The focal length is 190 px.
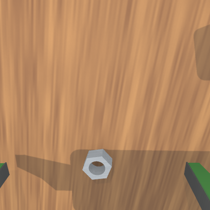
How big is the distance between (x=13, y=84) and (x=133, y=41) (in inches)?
2.86

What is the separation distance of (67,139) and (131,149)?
0.042 metres

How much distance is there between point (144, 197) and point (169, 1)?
0.122m

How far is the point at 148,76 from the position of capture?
0.104m

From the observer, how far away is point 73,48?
10.2cm

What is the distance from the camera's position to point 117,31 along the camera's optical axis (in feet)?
0.321

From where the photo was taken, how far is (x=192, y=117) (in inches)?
4.33

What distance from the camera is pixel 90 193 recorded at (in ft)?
0.439

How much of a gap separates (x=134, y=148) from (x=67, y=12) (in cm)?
8.7

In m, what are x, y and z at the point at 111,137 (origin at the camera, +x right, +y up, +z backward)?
(0.004, -0.020, -0.118)

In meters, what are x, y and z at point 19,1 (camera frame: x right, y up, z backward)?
(-0.043, 0.052, -0.097)

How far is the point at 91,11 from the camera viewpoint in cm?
9.6

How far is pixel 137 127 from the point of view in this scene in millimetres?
115

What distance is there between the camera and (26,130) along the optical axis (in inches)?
4.76

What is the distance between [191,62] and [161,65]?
1.5cm

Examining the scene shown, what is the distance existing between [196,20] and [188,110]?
4.8 centimetres

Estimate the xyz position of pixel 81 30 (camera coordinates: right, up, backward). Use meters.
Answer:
(-0.012, 0.039, -0.099)

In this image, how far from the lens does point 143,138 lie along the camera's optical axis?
0.117 meters
